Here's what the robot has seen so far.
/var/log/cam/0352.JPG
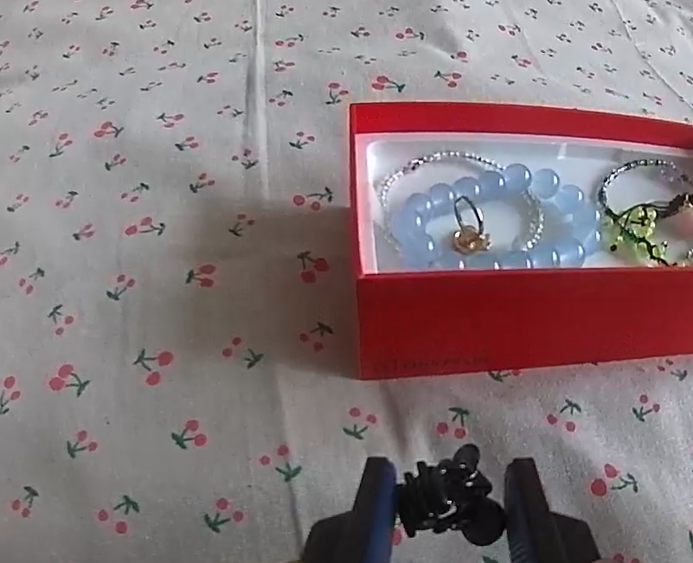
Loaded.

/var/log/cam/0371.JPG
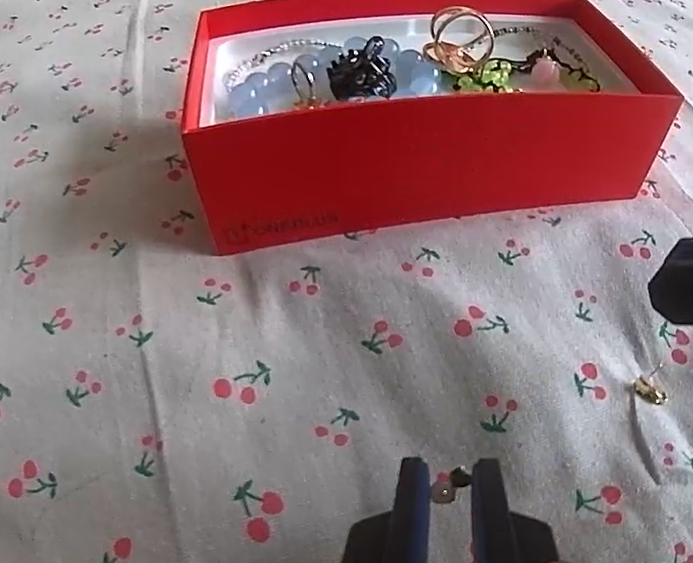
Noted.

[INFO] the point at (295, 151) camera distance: 16 centimeters.
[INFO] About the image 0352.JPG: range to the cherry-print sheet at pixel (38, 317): 20 centimeters.
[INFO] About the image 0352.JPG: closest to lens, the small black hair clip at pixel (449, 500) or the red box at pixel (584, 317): The small black hair clip.
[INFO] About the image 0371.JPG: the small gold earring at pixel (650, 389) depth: 15 centimeters.
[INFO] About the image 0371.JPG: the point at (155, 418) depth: 15 centimeters.
